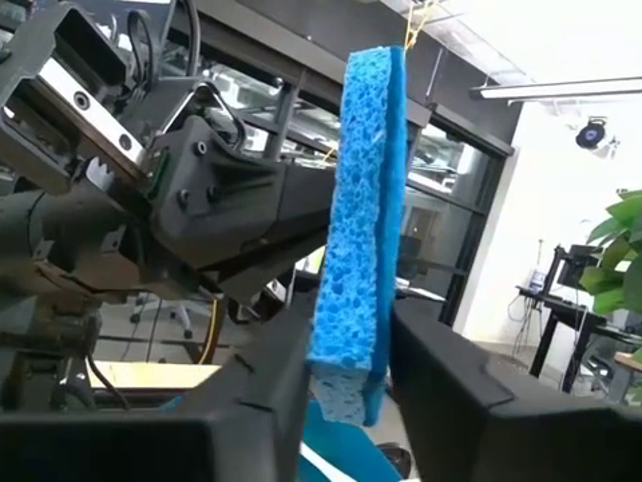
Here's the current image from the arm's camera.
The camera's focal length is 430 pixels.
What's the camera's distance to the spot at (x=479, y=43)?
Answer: 407.3cm
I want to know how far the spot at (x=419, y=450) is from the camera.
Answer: 8.3cm
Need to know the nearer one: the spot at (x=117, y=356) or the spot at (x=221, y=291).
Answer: The spot at (x=221, y=291)
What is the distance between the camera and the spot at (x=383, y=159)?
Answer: 10.5cm
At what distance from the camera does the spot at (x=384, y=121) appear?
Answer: 10.9cm
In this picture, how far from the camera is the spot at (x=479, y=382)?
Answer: 6.5cm
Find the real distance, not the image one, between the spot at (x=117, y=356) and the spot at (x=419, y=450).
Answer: 277.7cm
